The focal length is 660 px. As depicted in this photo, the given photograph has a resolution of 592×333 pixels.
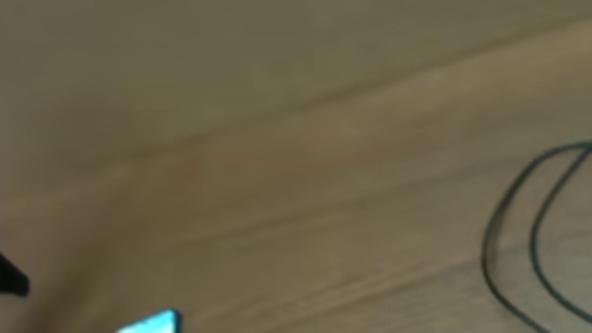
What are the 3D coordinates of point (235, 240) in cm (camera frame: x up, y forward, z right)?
(-7.8, 72.3, -6.1)

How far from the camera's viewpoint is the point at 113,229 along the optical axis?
846 mm

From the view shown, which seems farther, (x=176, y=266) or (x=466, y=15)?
(x=176, y=266)

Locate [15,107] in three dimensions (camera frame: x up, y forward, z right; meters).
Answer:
(0.068, 0.892, -0.331)

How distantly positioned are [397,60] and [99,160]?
430 mm

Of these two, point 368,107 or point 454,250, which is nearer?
point 454,250

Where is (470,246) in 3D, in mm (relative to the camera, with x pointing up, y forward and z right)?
(-69, 561, 152)

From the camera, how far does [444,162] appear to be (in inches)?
25.21

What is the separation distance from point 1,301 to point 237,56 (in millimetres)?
419

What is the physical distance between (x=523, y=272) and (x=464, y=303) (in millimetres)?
55

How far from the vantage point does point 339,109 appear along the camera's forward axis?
774 mm

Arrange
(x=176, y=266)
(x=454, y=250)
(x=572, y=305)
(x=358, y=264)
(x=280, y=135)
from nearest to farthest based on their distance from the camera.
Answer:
(x=572, y=305)
(x=454, y=250)
(x=358, y=264)
(x=176, y=266)
(x=280, y=135)

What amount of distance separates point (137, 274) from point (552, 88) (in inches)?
19.15

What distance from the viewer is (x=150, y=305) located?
0.725 meters

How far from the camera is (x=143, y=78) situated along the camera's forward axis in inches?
32.40

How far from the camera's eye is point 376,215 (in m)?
0.640

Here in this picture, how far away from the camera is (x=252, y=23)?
740 mm

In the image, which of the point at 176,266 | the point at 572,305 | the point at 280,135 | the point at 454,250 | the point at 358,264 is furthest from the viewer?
the point at 280,135

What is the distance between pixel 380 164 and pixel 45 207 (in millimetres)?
499

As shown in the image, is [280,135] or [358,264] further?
[280,135]

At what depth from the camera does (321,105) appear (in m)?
0.797

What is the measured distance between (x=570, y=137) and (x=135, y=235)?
50.5 cm

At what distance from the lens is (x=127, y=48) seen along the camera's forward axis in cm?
79.4
